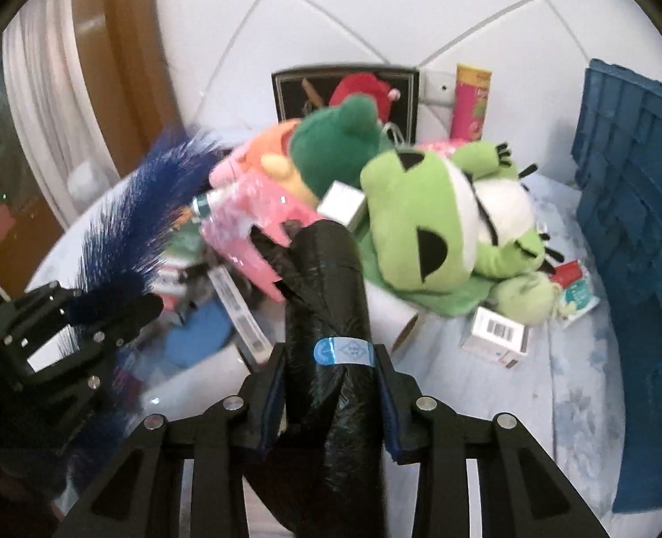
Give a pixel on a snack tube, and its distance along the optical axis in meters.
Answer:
(470, 106), 0.380 meters

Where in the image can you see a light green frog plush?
[442, 225]

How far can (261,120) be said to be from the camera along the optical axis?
2.036ft

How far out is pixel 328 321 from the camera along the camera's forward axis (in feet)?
0.353

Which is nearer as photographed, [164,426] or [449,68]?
[164,426]

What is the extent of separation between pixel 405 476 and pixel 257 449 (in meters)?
0.205

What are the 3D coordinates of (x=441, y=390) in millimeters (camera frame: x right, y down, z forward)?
(106, 116, 228)

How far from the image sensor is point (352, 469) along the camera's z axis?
0.074 metres

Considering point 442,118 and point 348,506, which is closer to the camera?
point 348,506

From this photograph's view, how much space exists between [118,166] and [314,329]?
1.063 meters

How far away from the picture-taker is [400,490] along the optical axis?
0.584ft

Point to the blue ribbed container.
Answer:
(633, 243)

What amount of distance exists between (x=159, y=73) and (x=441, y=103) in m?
0.781

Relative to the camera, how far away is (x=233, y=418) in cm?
6.9

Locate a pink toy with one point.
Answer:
(255, 207)

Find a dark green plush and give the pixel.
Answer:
(336, 145)

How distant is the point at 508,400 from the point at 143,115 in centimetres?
100.8

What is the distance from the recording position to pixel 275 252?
132mm

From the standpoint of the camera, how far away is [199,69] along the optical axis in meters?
0.537

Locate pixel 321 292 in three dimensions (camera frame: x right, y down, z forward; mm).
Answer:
(-4, 10, 117)

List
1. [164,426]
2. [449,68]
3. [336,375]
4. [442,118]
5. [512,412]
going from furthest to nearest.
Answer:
[442,118]
[449,68]
[512,412]
[336,375]
[164,426]

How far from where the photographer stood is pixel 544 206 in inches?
18.52
